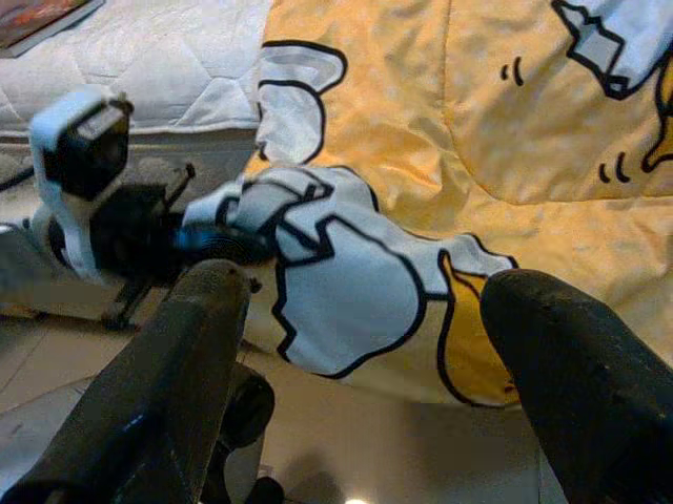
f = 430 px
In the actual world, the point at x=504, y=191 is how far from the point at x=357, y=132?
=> 15.2 cm
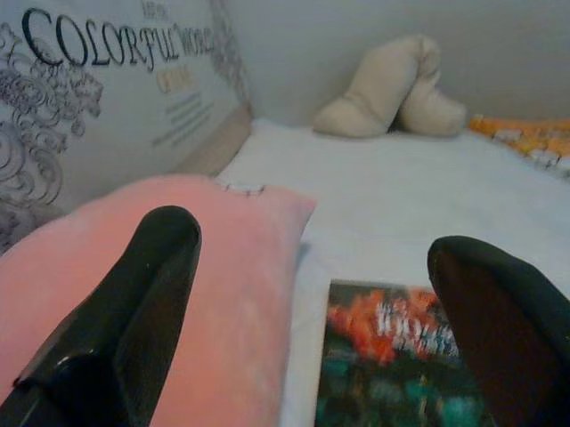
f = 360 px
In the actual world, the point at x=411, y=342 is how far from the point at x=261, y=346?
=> 19.6 cm
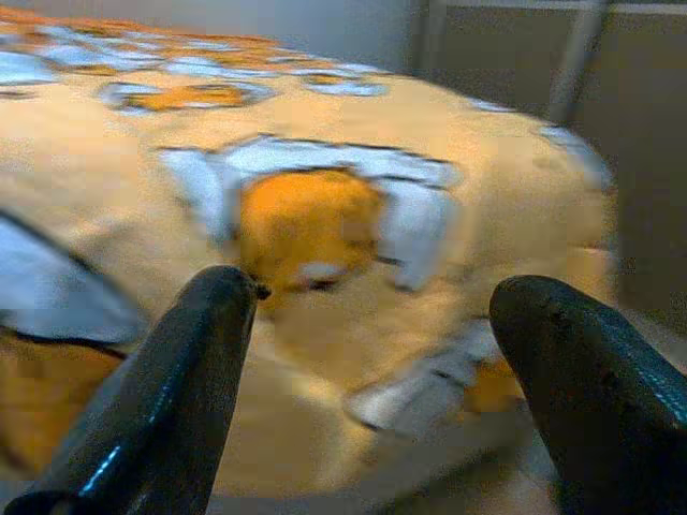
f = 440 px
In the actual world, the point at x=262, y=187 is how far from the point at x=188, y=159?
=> 6.6 cm
